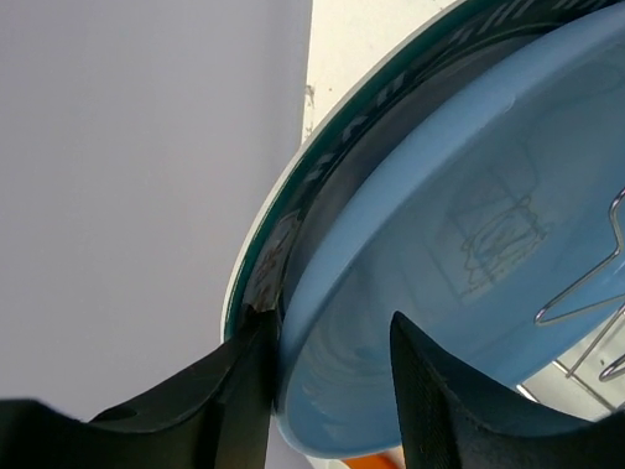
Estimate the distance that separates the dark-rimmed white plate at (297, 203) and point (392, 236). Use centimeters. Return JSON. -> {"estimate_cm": 3.9}
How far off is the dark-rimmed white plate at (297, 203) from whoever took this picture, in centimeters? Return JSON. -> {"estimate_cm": 12.0}
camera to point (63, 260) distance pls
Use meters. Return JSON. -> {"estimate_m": 0.431}
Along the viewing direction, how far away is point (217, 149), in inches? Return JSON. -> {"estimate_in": 17.8}
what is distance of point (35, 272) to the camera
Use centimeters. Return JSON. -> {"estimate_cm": 42.2}
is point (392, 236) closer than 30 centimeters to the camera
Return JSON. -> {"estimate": true}
